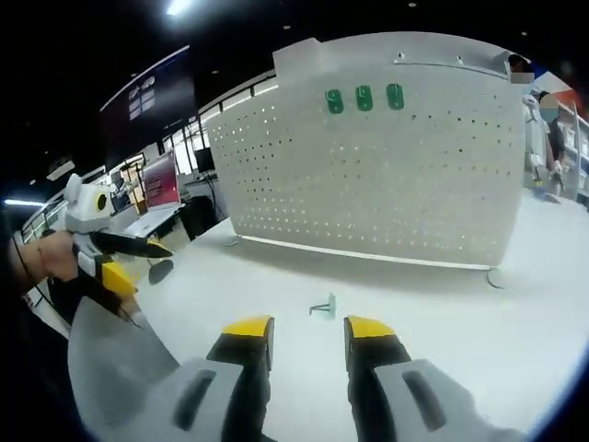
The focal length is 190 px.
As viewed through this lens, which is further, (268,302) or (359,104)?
(268,302)

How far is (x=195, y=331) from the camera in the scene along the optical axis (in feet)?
0.902

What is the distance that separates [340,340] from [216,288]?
11.23 inches

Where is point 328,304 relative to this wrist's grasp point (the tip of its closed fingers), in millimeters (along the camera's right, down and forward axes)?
(25, 76, 181)

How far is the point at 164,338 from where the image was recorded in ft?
0.832

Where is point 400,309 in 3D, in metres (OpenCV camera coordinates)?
(0.150, 0.134, 0.265)

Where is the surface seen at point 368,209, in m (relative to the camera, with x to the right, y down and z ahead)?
(0.115, -0.031, 0.350)

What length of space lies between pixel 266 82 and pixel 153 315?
4.183 metres

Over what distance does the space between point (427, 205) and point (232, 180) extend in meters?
0.462

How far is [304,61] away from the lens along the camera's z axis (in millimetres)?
2098

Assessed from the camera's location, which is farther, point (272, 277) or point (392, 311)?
point (272, 277)

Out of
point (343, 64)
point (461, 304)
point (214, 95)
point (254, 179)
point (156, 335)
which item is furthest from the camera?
point (214, 95)

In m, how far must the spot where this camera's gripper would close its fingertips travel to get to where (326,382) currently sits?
0.152

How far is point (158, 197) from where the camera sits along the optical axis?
0.707m

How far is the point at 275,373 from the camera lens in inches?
8.07

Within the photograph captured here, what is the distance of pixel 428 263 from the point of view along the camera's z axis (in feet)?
1.102

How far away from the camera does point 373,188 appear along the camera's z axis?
32.7cm

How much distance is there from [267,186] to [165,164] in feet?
1.923

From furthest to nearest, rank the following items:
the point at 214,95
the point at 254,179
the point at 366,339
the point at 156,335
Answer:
the point at 214,95, the point at 254,179, the point at 156,335, the point at 366,339

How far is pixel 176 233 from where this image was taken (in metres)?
2.774

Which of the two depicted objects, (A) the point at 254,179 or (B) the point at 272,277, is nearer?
(B) the point at 272,277

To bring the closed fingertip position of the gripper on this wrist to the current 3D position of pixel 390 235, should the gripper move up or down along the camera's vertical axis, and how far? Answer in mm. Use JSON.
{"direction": "up", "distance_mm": 38}

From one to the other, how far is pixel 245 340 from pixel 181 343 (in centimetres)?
30.9

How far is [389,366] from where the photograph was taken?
0.051m

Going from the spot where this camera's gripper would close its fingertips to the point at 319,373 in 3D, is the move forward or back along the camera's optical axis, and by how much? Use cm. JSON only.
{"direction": "forward", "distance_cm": 7.1}

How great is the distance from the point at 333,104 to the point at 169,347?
0.524m

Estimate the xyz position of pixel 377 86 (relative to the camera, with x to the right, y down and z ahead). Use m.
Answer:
(0.113, -0.222, 0.235)
